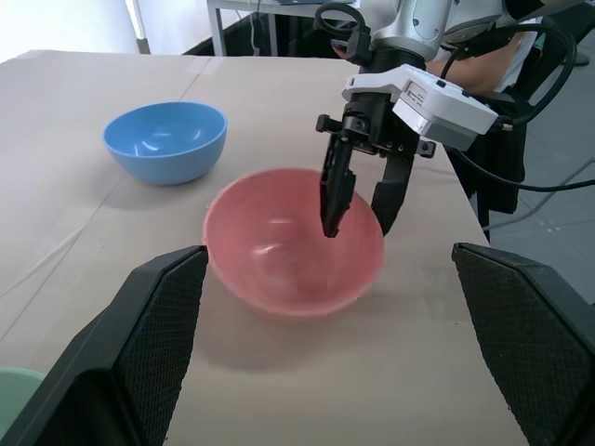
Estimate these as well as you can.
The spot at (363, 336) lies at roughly 269 mm from the camera.
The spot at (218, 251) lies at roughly 285 mm from the camera.
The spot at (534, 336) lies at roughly 69 mm from the camera.
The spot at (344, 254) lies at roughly 307 mm from the camera.
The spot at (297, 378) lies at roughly 247 mm from the camera.
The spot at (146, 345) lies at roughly 65 mm from the camera.
